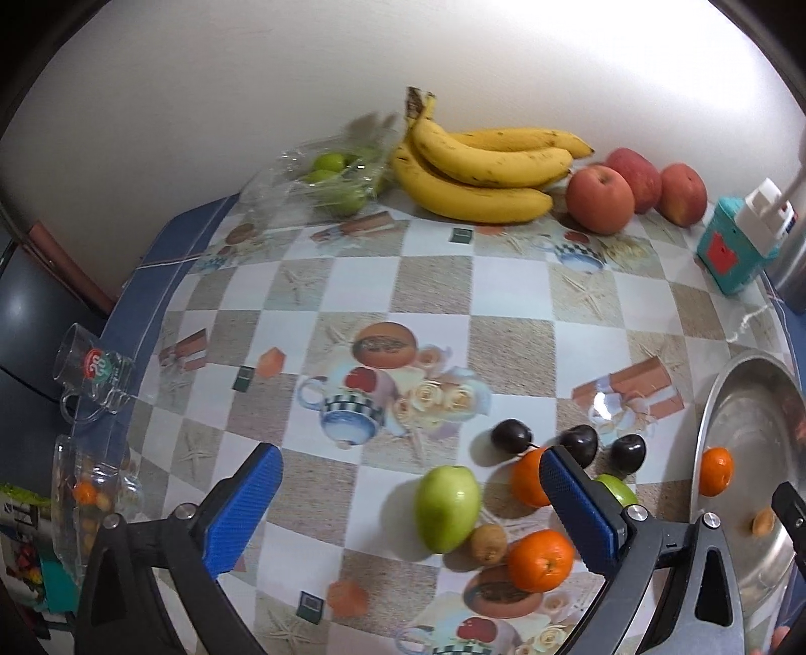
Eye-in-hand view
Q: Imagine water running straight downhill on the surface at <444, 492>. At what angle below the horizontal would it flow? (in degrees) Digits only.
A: 6
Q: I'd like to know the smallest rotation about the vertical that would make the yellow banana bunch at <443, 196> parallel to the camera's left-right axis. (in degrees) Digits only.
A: 31
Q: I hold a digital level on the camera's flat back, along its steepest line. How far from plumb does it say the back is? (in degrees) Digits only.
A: 57
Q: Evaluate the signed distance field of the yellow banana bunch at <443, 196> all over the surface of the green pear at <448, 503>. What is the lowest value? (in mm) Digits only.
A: 215
